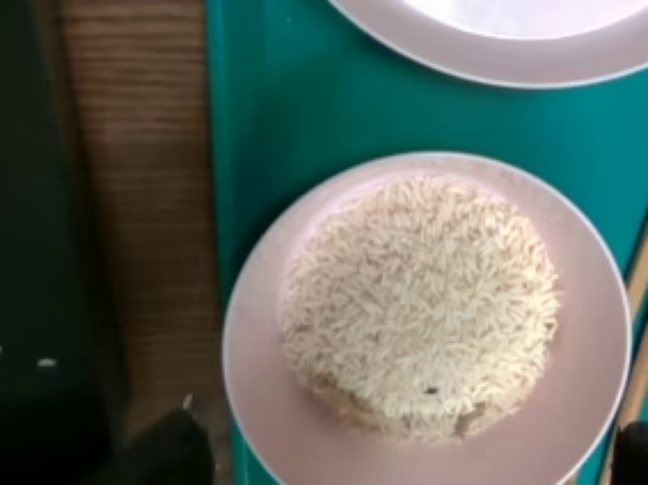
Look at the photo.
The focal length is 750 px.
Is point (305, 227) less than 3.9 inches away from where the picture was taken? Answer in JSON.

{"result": false}

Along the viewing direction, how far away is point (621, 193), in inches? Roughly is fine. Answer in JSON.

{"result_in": 10}

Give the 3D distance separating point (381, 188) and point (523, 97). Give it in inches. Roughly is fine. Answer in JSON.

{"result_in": 2}

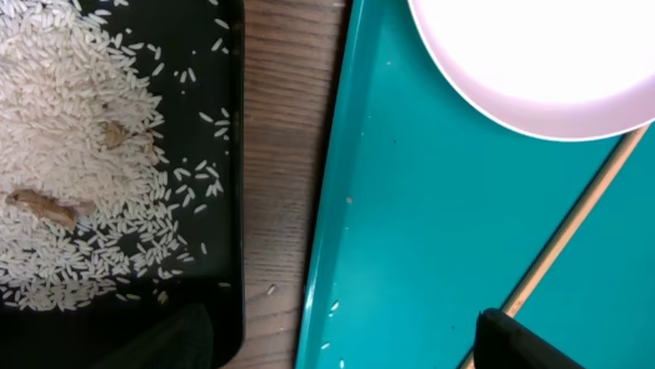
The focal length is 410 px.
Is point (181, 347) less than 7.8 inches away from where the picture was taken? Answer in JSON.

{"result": true}

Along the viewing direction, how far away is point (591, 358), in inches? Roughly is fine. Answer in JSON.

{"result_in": 11}

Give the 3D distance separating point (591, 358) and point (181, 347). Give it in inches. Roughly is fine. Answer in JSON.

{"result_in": 12}

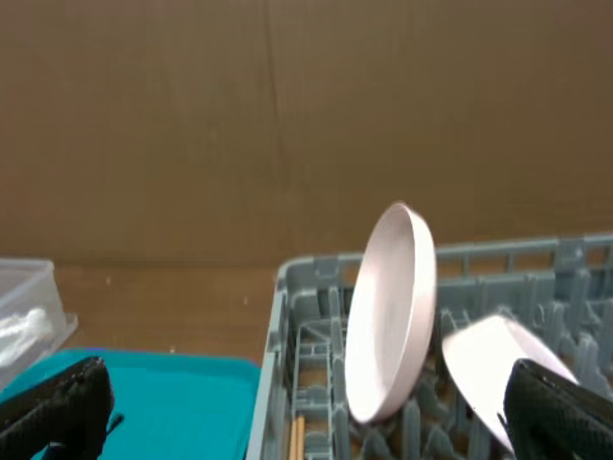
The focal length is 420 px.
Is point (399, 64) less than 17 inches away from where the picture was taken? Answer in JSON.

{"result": false}

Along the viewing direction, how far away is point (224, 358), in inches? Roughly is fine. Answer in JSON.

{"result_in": 19}

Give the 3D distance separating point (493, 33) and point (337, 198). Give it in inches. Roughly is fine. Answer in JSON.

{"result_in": 12}

